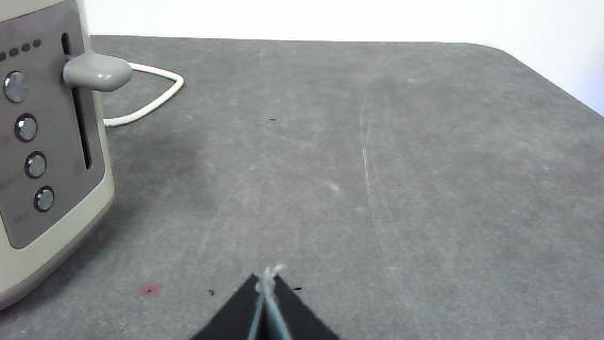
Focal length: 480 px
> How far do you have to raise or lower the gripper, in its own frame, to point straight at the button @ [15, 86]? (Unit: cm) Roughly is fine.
4 cm up
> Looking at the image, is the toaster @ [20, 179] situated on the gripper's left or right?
left
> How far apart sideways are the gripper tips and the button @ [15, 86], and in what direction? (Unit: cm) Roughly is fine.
12 cm to the left
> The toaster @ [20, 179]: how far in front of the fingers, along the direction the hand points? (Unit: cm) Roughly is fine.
11 cm
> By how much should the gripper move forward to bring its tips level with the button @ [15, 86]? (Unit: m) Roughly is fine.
0.11 m
